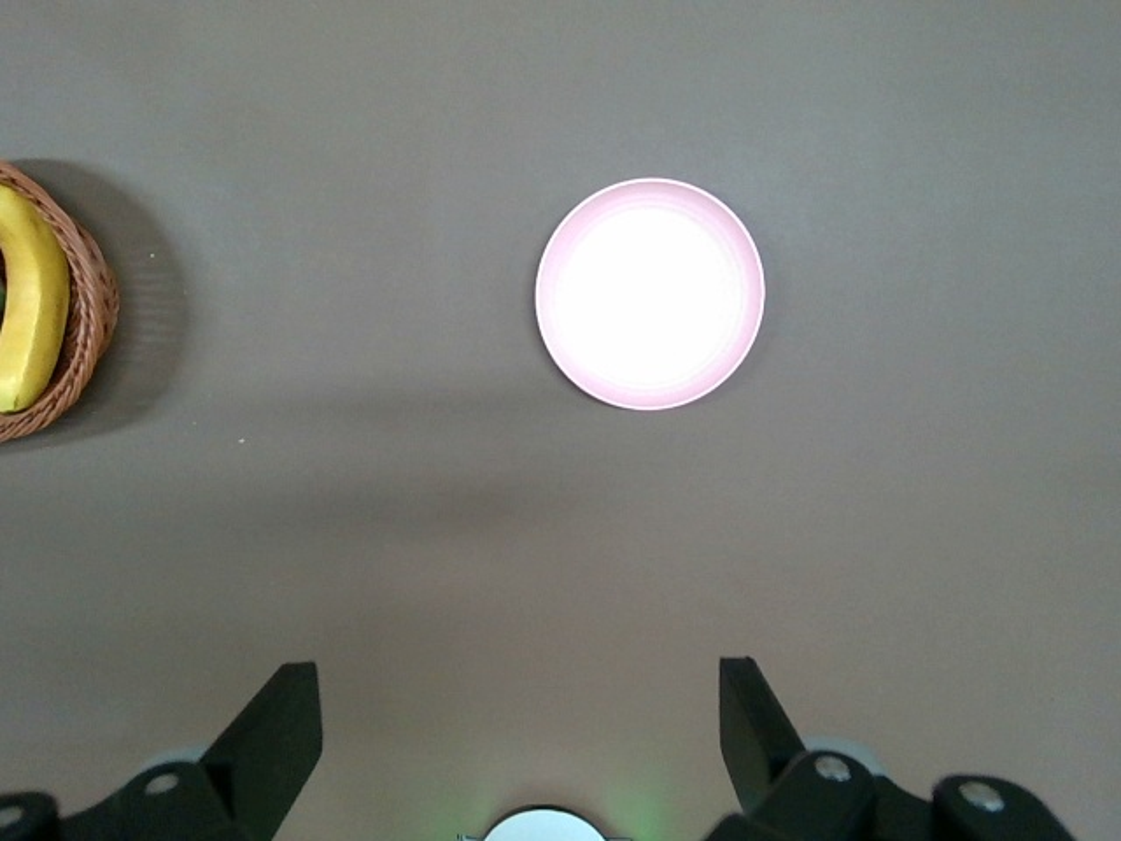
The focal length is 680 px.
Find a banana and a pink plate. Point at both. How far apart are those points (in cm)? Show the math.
Banana: at (37, 270), depth ≈ 54.3 cm
Pink plate: at (652, 289), depth ≈ 59.2 cm
Offset across the image ≈ 50.3 cm
Depth offset = 59.2 - 54.3 = 4.9 cm
Total distance = √(offset across the image² + depth offset²) = √(50.3² + 4.9²) = 50.5 cm
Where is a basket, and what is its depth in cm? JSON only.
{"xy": [95, 298], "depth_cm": 54.4}
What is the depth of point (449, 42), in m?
0.568
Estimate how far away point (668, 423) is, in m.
0.623
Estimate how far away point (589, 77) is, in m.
0.570
